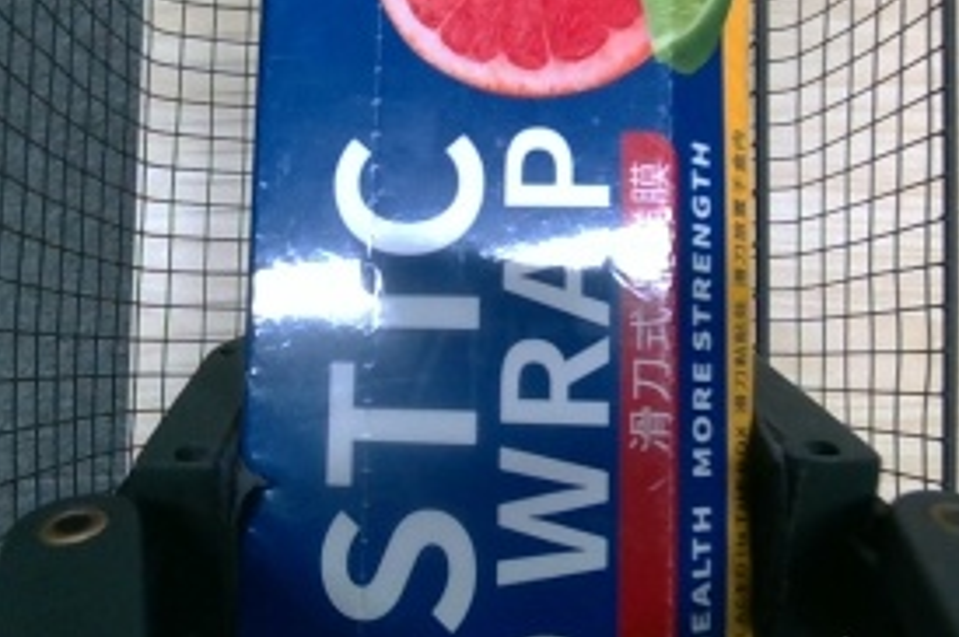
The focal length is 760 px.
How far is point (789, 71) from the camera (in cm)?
33.4
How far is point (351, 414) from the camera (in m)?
0.075
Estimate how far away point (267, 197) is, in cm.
7.7
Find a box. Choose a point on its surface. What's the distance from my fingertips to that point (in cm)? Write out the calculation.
Where the fingertips would meet: at (468, 379), depth ≈ 11.2 cm
Box: at (495, 607), depth ≈ 7.4 cm
Forward = object depth − fingertip depth = 7.4 − 11.2 = -3.8 cm
Right of the fingertips ≈ -0.1 cm
Down from the fingertips ≈ 2.0 cm
Total distance = √(forward² + right² + down²) = √((-3.8)² + (-0.1)² + 2.0²) = 4.3 cm
